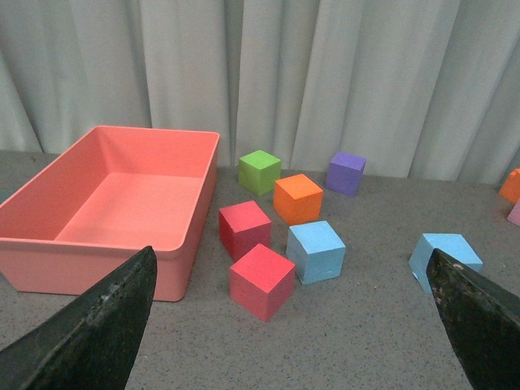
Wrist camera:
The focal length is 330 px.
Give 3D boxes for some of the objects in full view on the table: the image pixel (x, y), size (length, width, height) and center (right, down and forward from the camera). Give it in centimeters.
- pink cube: [262, 280], [6.0, 5.7, 5.9], [0.4, 11.4, 40.5] cm

